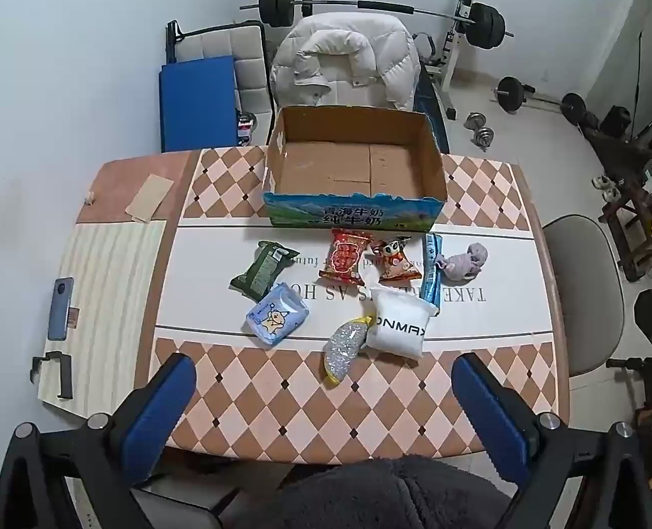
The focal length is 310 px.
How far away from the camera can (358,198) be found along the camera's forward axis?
519 mm

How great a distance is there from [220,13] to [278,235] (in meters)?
1.587

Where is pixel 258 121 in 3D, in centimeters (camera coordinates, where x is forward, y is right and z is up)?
(118.6, -28.3, 60.3)

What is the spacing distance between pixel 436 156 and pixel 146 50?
1.032 m

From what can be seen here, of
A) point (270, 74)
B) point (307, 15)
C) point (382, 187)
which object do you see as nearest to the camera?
point (382, 187)

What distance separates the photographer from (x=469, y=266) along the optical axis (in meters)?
0.542

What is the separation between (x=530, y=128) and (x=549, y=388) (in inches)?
86.59

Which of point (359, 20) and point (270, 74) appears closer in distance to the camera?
point (359, 20)

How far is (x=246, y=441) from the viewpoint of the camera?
1.474ft

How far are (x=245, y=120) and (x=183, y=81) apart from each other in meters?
0.312

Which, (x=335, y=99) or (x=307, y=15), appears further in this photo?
(x=307, y=15)

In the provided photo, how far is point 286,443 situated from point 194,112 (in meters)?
1.106

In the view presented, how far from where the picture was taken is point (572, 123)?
1.939 m

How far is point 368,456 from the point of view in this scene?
0.441 m

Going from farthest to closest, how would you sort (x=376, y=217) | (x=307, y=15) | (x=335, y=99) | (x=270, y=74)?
(x=307, y=15) → (x=335, y=99) → (x=270, y=74) → (x=376, y=217)

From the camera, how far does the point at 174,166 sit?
2.280 ft

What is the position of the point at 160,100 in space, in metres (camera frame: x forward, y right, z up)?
(0.948, -0.634, 0.633)

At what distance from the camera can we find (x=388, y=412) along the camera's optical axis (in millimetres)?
473

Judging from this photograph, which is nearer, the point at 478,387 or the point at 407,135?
the point at 478,387

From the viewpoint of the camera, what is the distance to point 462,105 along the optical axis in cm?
187.9

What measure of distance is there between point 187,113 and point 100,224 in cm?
59.0

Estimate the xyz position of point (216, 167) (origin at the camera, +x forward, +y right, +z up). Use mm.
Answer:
(690, -265, 235)

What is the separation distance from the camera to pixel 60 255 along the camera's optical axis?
57.9 cm
